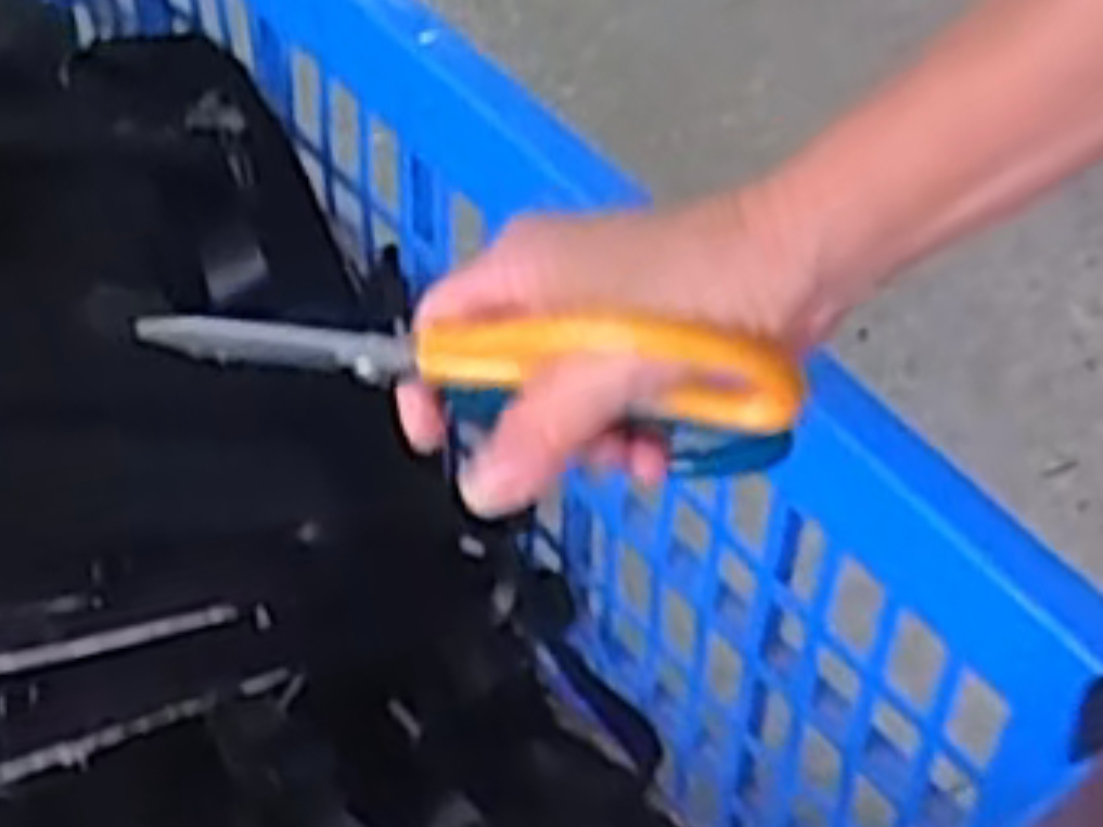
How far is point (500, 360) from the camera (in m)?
0.53
